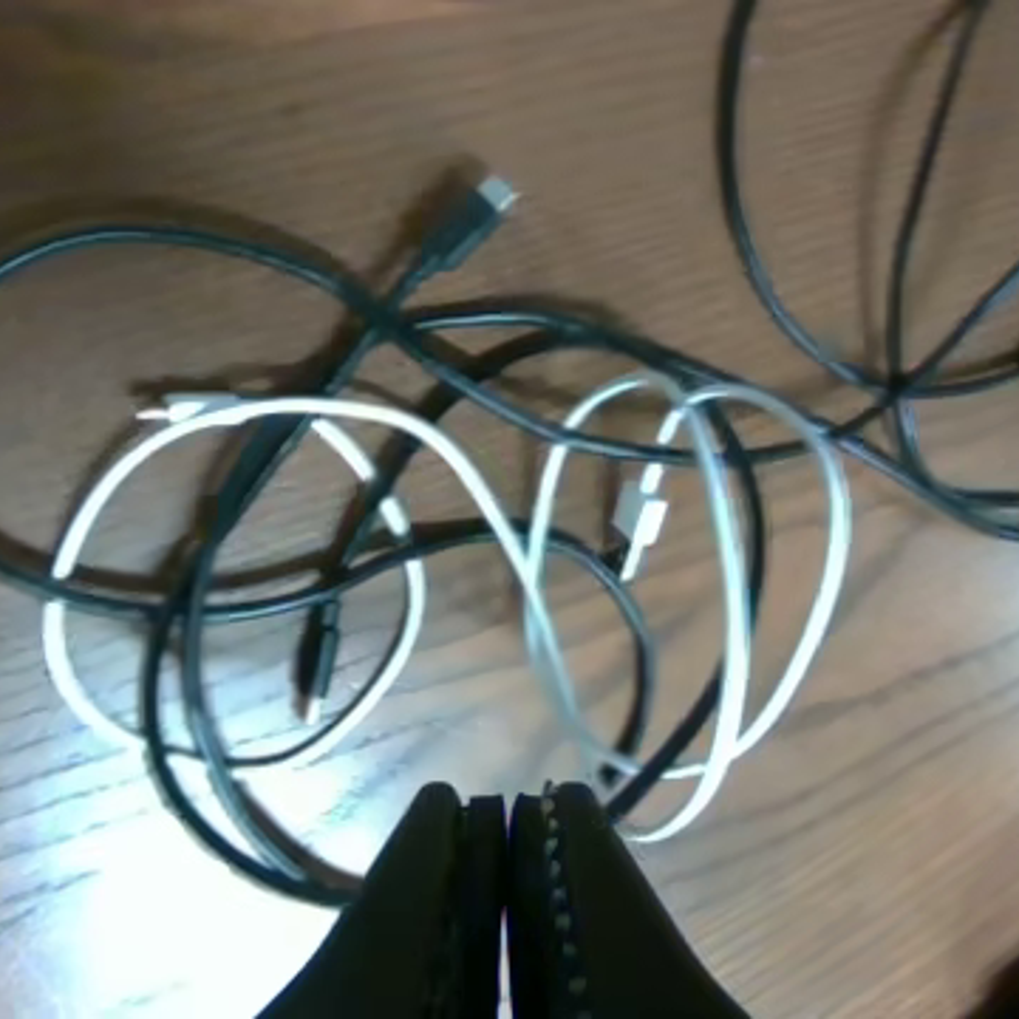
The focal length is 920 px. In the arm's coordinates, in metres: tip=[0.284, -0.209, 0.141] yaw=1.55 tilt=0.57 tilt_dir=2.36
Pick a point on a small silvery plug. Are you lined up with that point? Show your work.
Small silvery plug: pixel (488, 199)
Going straight down, the gripper lands at: (498, 836)
Offset right in the picture ~ 0.051 m
Offset up in the picture ~ 0.104 m
Picture right, in the arm's axes = (cos(yaw), sin(yaw)) = (cos(1.55), sin(1.55)) = (0.021, 1.000)
Picture up, in the arm's axes = (-sin(yaw), cos(yaw)) = (-1.000, 0.021)
Move = offset right * picture right + offset up * picture up = 0.051 * (0.021, 1.000) + 0.104 * (-1.000, 0.021) = (-0.103, 0.053) m
Goal = tip + move = (0.284, -0.209) + (-0.103, 0.053) = (0.181, -0.156) m
Length of the move = sqrt((-0.103)**2 + 0.053**2) = 0.116 m
Lined up (within 0.02 m)? 0.116 >= 0.02, so no
